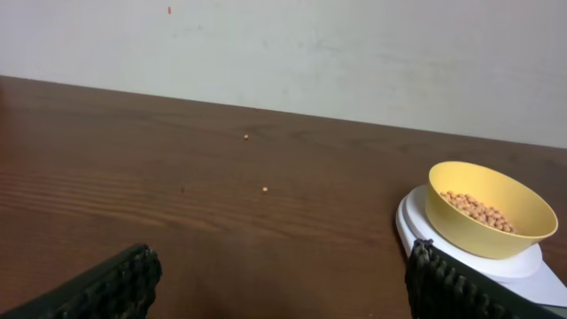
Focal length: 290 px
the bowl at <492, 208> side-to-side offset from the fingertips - 243 mm right
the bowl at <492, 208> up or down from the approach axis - down
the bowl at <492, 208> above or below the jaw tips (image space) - above
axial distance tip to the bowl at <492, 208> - 206 mm
